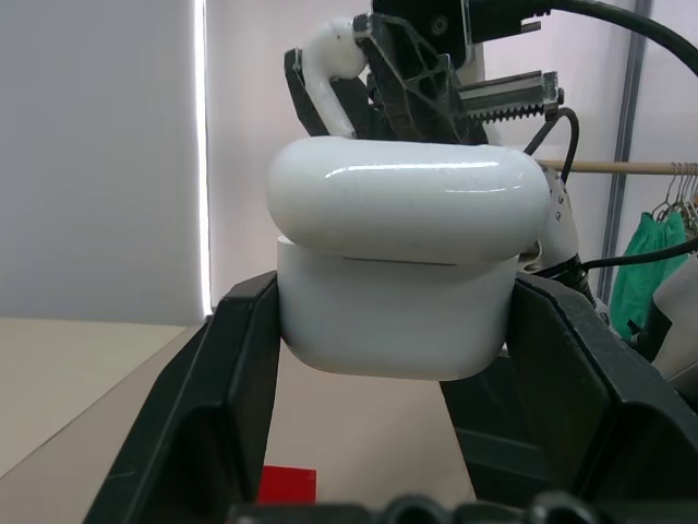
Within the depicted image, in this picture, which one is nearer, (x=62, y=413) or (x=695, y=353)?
(x=695, y=353)

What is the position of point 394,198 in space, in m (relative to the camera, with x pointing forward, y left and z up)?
(0.073, -0.008, 0.011)

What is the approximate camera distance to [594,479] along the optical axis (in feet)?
0.214

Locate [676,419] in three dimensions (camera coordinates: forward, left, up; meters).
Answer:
(0.058, -0.045, -0.021)

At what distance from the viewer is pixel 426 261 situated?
0.082 meters

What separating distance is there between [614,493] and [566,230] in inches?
9.89

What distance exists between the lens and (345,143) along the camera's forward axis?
0.258ft

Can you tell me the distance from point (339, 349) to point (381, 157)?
0.136 feet

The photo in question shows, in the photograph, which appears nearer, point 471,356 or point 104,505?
point 104,505

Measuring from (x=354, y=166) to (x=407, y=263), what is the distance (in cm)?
2.3

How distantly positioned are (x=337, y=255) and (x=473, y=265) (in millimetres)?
27

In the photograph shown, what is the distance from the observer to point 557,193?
275 millimetres

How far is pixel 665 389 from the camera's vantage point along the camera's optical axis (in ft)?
0.199

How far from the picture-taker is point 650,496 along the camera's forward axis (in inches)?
2.42

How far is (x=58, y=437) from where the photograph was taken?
1.378 ft

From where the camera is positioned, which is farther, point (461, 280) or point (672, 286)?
point (672, 286)

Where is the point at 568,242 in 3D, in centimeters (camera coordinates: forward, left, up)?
(28.7, -14.7, 1.4)

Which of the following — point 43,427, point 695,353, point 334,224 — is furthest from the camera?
point 43,427

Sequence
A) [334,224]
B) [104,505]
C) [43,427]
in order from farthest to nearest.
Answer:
[43,427], [334,224], [104,505]

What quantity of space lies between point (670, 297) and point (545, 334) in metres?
0.278

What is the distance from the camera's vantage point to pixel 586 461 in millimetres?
65

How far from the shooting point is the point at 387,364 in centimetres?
9.2

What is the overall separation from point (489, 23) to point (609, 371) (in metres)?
0.146
